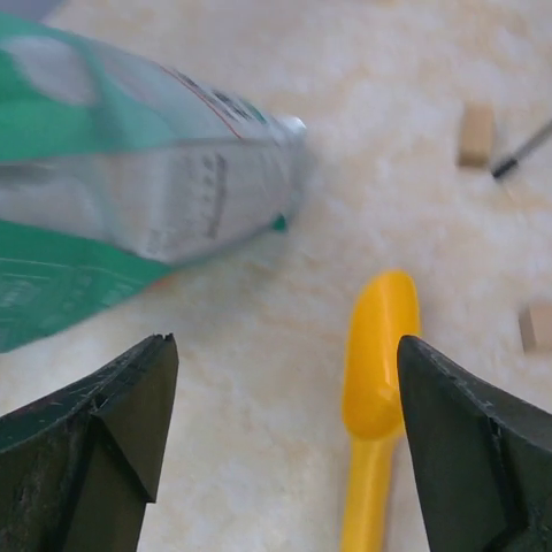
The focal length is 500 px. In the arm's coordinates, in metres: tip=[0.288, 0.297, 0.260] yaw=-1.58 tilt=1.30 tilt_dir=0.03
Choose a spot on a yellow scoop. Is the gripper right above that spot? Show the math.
Yellow scoop: pixel (388, 307)
Going straight down, the gripper lands at: (334, 443)
Error right in the image ≈ 0.042 m
Error up in the image ≈ 0.077 m
Image right, in the arm's axes = (cos(yaw), sin(yaw)) = (cos(-1.58), sin(-1.58)) = (-0.009, -1.000)
Image up, in the arm's axes = (-sin(yaw), cos(yaw)) = (1.000, -0.009)
Move = error right × image right + error up × image up = 0.042 × (-0.009, -1.000) + 0.077 × (1.000, -0.009) = (0.077, -0.043) m
Target = tip + move = (0.288, 0.297) + (0.077, -0.043) = (0.365, 0.254) m
Distance to move = √(0.077² + (-0.043)²) = 0.088 m
Lined up (within 0.02 m)? 0.088 ≥ 0.02, so no
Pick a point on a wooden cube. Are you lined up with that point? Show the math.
Wooden cube: pixel (546, 319)
Going straight down, the gripper lands at: (334, 443)
Error right in the image ≈ 0.154 m
Error up in the image ≈ 0.077 m
Image right, in the arm's axes = (cos(yaw), sin(yaw)) = (cos(-1.58), sin(-1.58)) = (-0.009, -1.000)
Image up, in the arm's axes = (-sin(yaw), cos(yaw)) = (1.000, -0.009)
Move = error right × image right + error up × image up = 0.154 × (-0.009, -1.000) + 0.077 × (1.000, -0.009) = (0.076, -0.155) m
Target = tip + move = (0.288, 0.297) + (0.076, -0.155) = (0.364, 0.142) m
Distance to move = √(0.076² + (-0.155)²) = 0.173 m
Lined up (within 0.02 m)? 0.173 ≥ 0.02, so no
